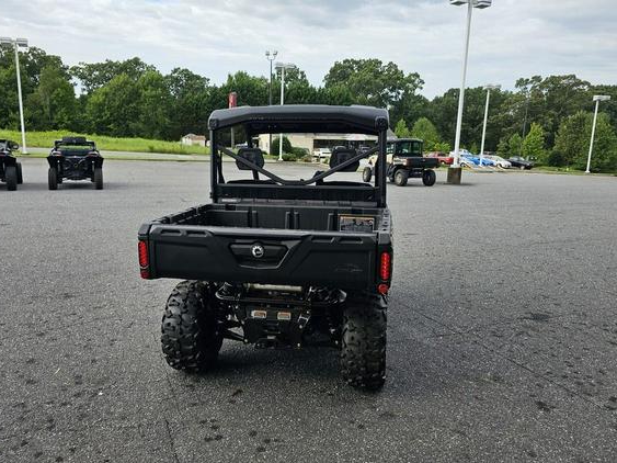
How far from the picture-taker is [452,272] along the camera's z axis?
648cm

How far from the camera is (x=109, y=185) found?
52.9ft

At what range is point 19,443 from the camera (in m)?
2.57

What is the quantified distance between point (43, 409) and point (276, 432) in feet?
4.72

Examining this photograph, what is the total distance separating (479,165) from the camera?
46.3m

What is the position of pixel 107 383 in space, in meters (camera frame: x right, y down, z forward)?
(-1.36, 1.03, 3.25)

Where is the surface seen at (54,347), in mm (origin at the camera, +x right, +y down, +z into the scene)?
(-2018, 917, 3790)

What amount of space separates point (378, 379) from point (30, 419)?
2.12 m

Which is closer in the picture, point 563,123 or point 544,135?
point 563,123

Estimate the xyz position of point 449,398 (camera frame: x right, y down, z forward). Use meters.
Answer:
(0.93, 1.10, 3.18)

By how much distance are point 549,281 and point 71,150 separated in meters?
13.7

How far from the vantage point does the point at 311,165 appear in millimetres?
35347

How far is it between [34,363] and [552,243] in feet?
27.4

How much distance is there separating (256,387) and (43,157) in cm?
3041

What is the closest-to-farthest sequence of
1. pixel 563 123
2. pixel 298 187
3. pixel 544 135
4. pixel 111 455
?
1. pixel 111 455
2. pixel 298 187
3. pixel 563 123
4. pixel 544 135

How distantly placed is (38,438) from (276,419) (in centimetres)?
131

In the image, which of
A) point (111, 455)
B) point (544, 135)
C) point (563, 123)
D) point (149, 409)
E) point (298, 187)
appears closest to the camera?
point (111, 455)

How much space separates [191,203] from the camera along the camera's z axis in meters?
12.4

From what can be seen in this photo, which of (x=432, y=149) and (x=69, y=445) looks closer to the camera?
(x=69, y=445)

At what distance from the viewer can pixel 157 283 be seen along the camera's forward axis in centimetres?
563

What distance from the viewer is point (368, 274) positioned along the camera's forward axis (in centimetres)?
276

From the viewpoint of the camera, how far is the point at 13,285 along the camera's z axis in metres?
5.28

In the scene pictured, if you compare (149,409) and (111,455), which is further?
(149,409)
